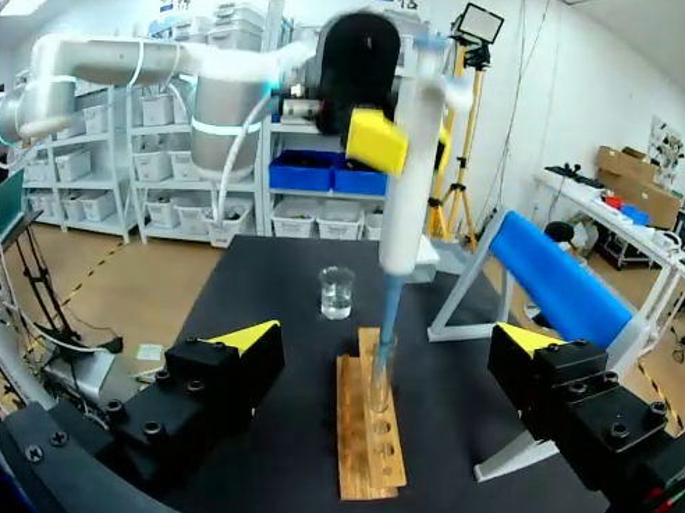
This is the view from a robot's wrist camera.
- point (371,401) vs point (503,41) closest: point (371,401)
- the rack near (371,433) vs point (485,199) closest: the rack near (371,433)
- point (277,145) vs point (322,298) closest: point (322,298)
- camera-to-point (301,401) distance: 406 millimetres
